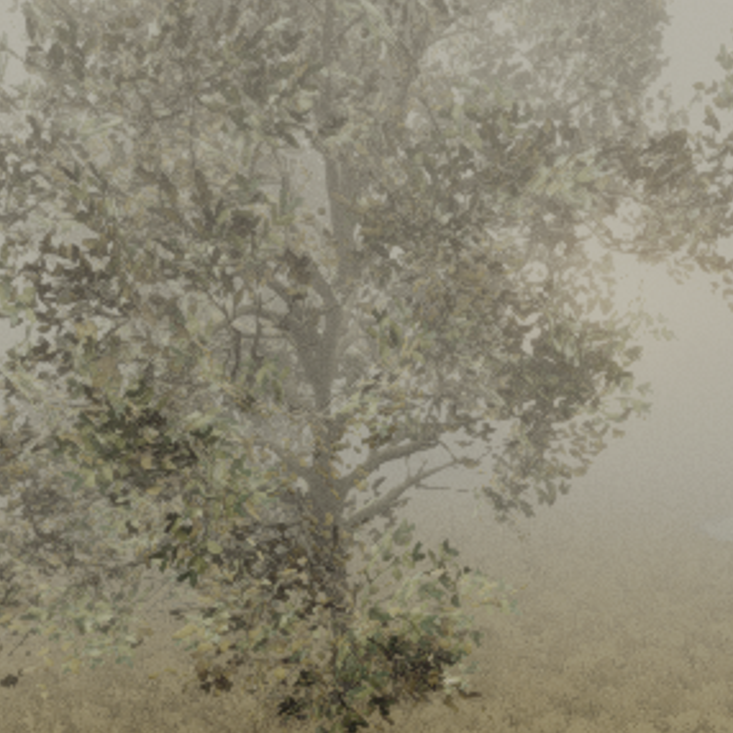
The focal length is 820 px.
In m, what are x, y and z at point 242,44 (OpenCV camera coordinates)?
(-1.04, -2.65, 7.49)

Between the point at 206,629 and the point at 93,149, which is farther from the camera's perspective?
the point at 93,149

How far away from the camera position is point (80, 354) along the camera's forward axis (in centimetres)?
687

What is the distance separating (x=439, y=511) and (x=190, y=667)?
25.0 m

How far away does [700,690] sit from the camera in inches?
493

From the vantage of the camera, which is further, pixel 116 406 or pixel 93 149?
pixel 93 149

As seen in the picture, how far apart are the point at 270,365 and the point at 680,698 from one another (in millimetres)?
8300

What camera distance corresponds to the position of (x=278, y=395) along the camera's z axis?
7.58 metres

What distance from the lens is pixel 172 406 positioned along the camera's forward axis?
884cm

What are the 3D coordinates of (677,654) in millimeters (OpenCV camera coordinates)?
(5616, 5232, 13948)

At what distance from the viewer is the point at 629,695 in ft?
36.8

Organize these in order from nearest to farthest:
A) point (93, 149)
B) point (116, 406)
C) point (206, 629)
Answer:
point (116, 406) → point (206, 629) → point (93, 149)

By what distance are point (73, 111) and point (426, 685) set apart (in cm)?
750

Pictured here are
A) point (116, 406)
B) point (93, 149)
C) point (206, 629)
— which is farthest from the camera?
point (93, 149)

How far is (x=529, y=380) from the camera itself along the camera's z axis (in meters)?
9.93

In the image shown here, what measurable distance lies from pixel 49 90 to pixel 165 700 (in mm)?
8451

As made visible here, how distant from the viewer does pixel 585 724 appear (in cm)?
1090

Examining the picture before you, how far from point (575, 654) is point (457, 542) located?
12625 mm

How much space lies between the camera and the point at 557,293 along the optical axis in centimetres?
1156

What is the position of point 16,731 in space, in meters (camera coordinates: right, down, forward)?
(-4.88, 5.16, 11.02)

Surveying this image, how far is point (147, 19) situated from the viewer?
968 cm
